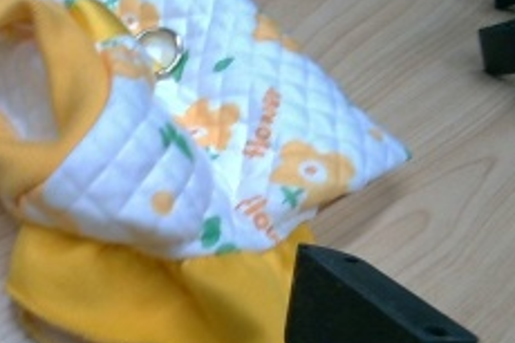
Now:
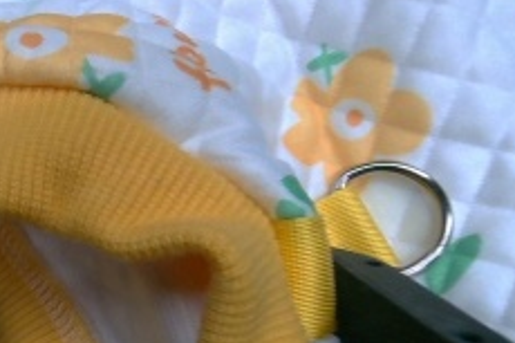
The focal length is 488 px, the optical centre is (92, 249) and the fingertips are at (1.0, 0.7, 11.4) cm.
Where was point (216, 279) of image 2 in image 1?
[37, 14]
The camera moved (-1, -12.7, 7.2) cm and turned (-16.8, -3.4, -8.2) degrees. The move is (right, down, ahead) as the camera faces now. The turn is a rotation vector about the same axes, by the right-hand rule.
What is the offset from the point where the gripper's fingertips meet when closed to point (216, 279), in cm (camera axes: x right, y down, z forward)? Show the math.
Same point in image 1: (37, 14)
Lens distortion: small
Corrected for the turn = (37, 14) rotated by (16.8, 3.4, 8.2) degrees = (111, -202)
Shift in y = -202 - 279 = -481 px
Pixels from centre = -202 - 249 = -451 px
Depth = (focal length × move down - pixels from centre × move ahead) / shift = (488 × (-12.7) - (-451) × 7.2) / (-481) = (-6197.6 - (-3247.2)) / (-481) = -2950.4 / (-481) = 6.1 cm
Right of the camera = (x - centre x) × depth / focal length = (216 - 92) × 6.1 / 488 = 1.6 cm
Down from the camera = (y - centre y) × depth / focal length = (279 - 249) × 6.1 / 488 = 0.4 cm
From the fingertips = (right, down, depth) - fingertips = (1.6, 0.4, 6.1) - (1.0, 0.7, 11.4) = (0.6, -0.3, -5.3) cm
If I closed now, would that point be between the fingertips? no
